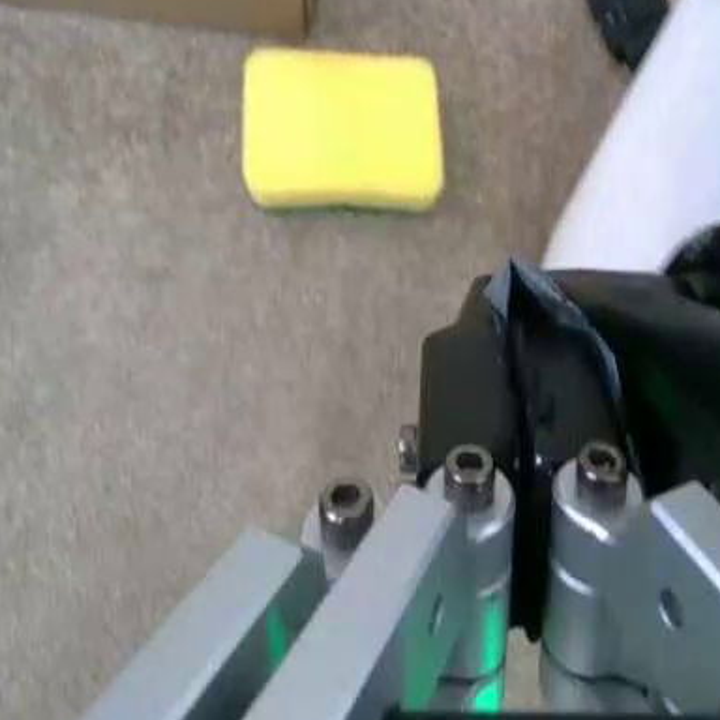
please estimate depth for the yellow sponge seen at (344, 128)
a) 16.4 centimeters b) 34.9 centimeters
b
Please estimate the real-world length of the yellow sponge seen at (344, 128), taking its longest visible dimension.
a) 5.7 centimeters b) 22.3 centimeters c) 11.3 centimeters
c
